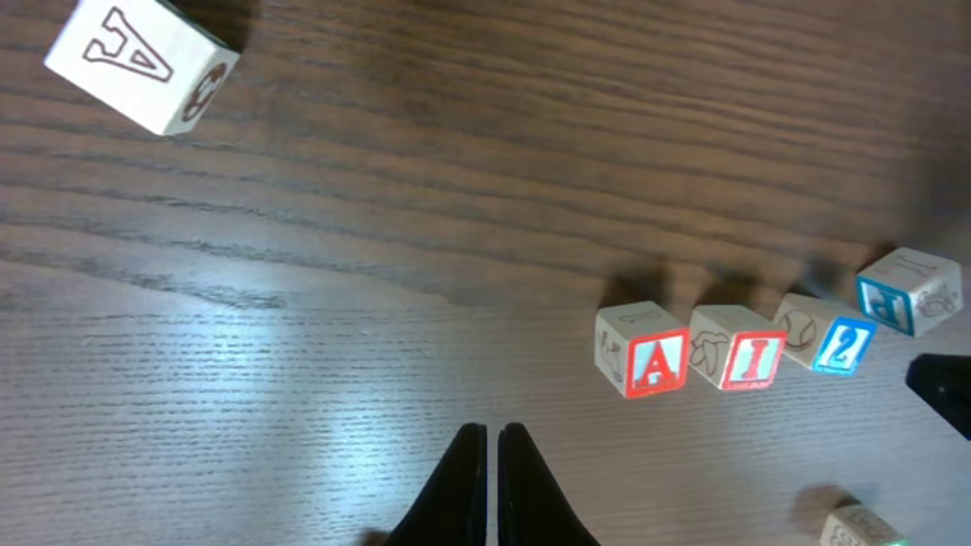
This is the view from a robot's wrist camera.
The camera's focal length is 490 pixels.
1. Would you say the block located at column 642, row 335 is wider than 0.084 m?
No.
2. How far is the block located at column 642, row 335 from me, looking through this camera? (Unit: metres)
About 0.204 m.
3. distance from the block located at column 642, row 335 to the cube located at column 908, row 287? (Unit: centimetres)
About 14.8 cm.
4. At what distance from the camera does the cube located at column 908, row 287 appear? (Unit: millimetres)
About 240 mm.
